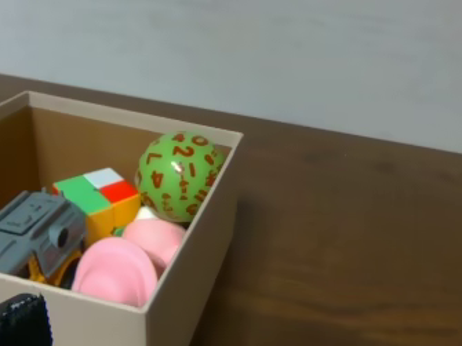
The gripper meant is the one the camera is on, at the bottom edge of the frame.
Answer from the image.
Do you need to move left to be aligned with the colourful cube?
[a] No
[b] Yes
[b]
For this image, determine the depth of the colourful cube.
[a] 334 millimeters
[b] 228 millimeters
[c] 489 millimeters
[d] 717 millimeters
[a]
